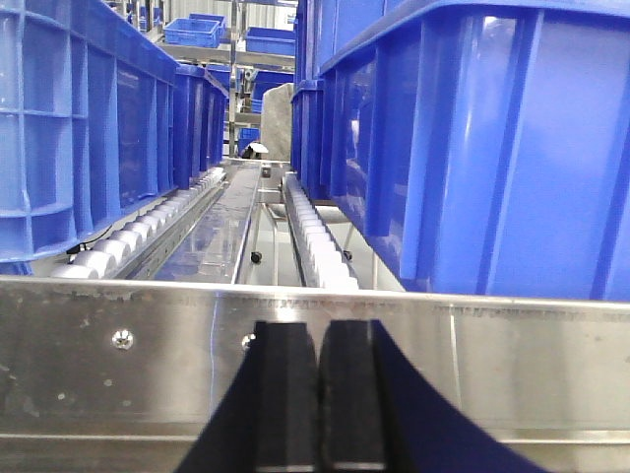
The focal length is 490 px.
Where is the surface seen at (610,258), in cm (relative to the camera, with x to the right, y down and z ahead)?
(16.2, 1.9, 26.2)

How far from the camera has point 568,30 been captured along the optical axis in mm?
229

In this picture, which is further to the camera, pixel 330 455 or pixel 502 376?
pixel 502 376

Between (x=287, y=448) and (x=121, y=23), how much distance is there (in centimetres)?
38.0

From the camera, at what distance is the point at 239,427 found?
7.8cm

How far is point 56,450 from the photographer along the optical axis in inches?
8.99

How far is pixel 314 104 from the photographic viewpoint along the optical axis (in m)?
0.69

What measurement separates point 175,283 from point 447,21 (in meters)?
0.18

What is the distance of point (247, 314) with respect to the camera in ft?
0.73

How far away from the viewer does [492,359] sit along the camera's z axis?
0.23 meters

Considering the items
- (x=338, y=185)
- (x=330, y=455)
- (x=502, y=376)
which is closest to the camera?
(x=330, y=455)

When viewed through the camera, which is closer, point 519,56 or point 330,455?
point 330,455

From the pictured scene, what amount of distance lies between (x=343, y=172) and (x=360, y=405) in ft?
1.56

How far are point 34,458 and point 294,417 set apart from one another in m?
0.21

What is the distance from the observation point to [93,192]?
1.158 feet

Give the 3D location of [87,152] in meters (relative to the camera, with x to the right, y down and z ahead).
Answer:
(-0.149, -0.047, 0.328)

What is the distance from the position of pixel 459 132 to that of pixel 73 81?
22.6 cm

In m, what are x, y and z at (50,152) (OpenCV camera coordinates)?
(-0.149, -0.041, 0.283)

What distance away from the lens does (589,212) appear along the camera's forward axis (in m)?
0.26

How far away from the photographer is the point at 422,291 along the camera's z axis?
28.1cm

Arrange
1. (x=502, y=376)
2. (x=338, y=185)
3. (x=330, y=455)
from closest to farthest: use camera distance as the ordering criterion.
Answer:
1. (x=330, y=455)
2. (x=502, y=376)
3. (x=338, y=185)

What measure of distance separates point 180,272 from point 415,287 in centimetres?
14.5
